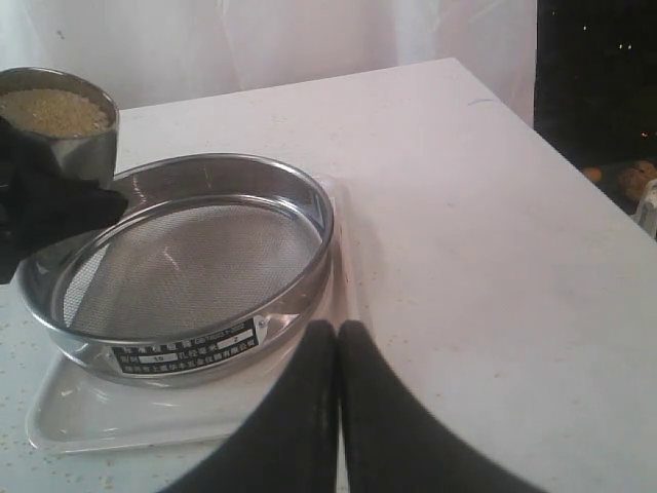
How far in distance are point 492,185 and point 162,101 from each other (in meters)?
0.502

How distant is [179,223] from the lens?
442 millimetres

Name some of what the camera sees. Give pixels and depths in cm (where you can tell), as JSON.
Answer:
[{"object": "sieve", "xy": [205, 350], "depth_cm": 28.8}, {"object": "cup", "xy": [64, 127]}, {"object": "white tray", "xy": [123, 424], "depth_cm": 29.4}]

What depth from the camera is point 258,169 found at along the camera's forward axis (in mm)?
425

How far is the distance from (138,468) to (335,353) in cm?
22.6

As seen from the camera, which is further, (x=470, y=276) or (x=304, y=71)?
(x=304, y=71)

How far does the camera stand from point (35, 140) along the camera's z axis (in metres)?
0.264

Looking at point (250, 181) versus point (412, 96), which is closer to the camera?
point (250, 181)

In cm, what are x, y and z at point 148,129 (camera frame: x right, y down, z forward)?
(-22.0, -12.0, 62.6)

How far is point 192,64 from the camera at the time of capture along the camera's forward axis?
0.709 m

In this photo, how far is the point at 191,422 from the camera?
0.290 metres

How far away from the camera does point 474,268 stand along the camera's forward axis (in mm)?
366

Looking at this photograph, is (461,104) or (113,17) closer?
(461,104)

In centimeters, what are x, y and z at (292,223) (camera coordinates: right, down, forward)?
(-3.0, -0.3, 42.4)

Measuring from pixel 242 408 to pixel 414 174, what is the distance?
0.273 m

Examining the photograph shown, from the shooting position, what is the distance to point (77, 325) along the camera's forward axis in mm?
352

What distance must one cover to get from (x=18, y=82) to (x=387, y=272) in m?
0.259

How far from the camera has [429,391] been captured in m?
0.290
